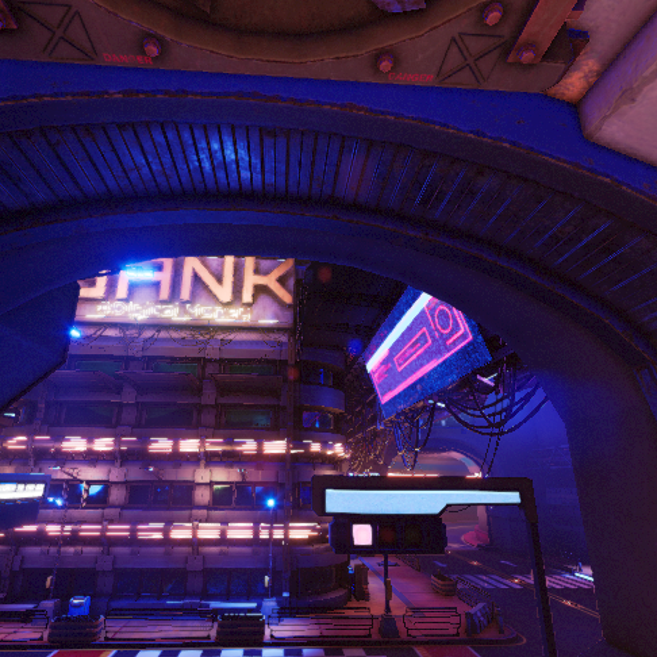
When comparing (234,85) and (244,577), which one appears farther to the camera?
(244,577)

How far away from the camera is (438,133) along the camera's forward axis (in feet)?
16.4

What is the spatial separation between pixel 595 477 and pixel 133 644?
2117 centimetres

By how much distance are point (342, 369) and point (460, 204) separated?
2553cm

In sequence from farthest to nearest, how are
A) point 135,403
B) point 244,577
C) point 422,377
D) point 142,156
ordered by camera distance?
point 135,403
point 244,577
point 422,377
point 142,156

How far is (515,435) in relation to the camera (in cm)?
5121

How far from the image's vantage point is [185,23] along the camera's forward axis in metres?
3.81

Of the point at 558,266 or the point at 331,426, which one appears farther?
the point at 331,426

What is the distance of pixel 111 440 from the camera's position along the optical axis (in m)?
25.1

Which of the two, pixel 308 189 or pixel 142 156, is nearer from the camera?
pixel 142 156

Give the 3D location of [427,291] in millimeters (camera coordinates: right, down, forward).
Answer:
(2199, -827, 9822)

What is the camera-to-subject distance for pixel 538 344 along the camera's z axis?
892cm

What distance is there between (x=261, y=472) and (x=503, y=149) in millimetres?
24611

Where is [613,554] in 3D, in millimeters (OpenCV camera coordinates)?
(4999, 4002, 7882)

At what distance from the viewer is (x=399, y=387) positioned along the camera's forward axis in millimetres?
22732

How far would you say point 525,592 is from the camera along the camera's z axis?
31.0m

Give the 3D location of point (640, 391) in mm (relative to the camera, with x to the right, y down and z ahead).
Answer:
(5036, 1025, 7290)

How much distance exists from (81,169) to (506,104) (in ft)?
18.3

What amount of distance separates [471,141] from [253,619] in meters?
23.0

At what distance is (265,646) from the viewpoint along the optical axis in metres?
19.9

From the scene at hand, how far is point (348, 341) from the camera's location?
28.0 meters

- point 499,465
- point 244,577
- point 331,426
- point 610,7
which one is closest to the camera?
point 610,7

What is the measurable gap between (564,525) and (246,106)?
171 ft
